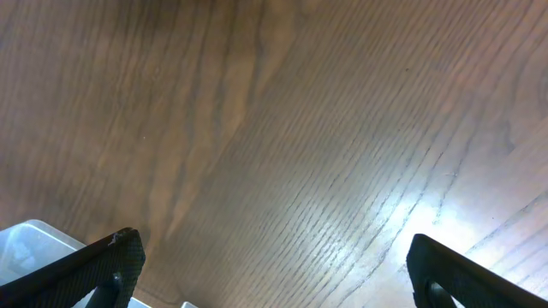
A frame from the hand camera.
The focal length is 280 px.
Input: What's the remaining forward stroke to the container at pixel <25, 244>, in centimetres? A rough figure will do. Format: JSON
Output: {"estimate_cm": 13}
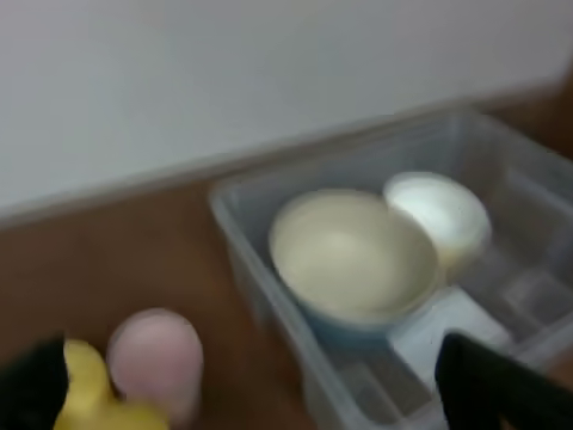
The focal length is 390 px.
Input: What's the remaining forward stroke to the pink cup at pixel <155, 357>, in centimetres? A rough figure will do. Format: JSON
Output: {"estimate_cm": 18}
